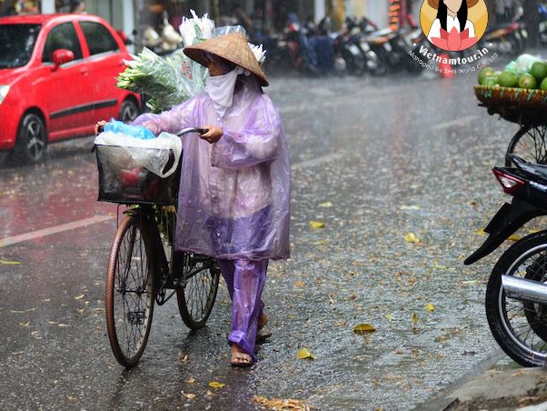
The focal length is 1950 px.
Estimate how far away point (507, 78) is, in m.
15.10
